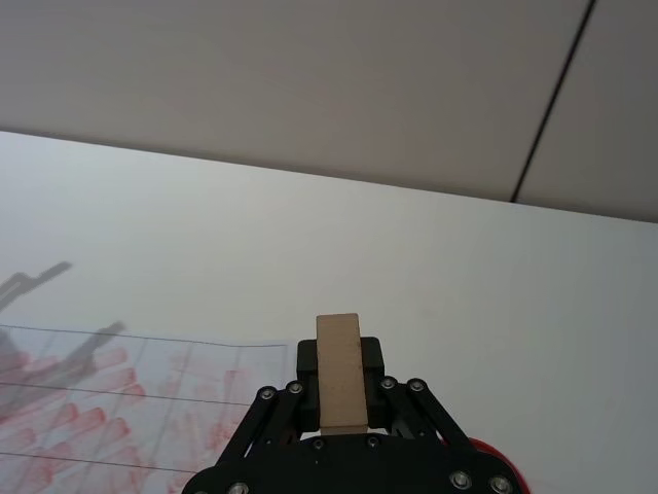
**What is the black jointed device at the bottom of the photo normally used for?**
Gripping and holding objects

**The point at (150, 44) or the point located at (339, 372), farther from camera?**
the point at (150, 44)

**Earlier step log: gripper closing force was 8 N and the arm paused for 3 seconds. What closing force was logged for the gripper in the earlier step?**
The logged closing force was 8 N.

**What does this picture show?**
A black robot gripper holds a tan rectangular block over a white surface, with a lined sheet covered in red marks at the lower left and a plain pale panelled surface behind.

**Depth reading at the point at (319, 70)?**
12.7 inches

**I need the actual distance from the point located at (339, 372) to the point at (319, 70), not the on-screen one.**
9.9 inches

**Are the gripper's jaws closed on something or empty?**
Closed on something

